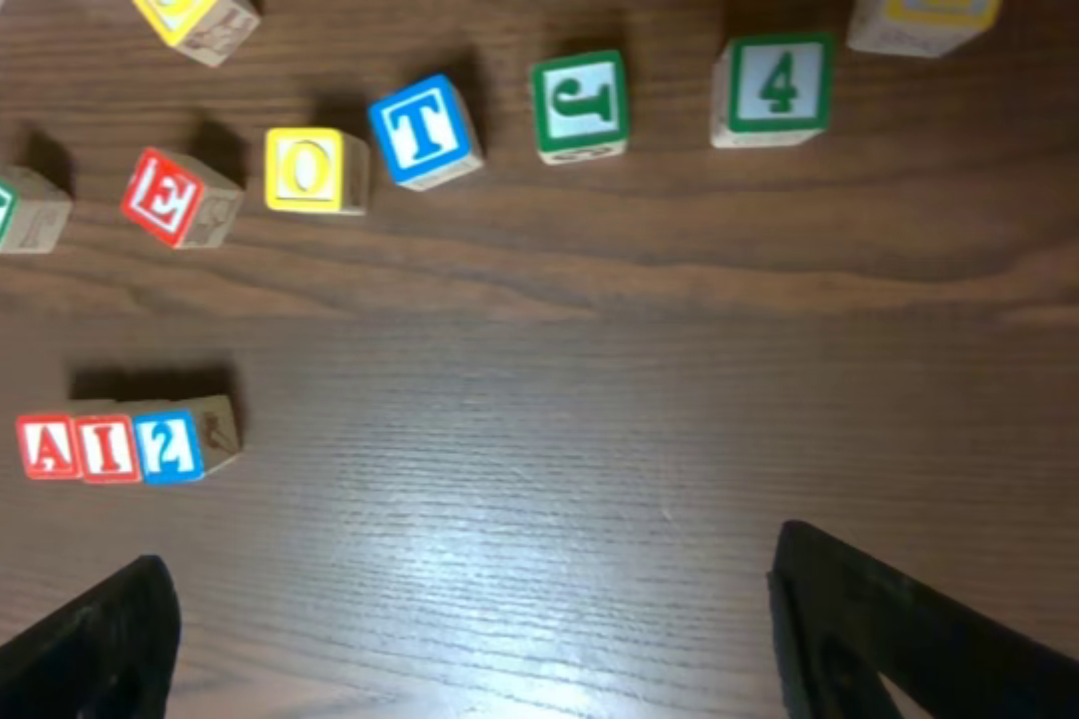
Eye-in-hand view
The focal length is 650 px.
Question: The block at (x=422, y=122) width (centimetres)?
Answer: That'd be about 3.2 cm.

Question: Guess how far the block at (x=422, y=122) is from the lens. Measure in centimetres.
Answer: The depth is 22.7 cm.

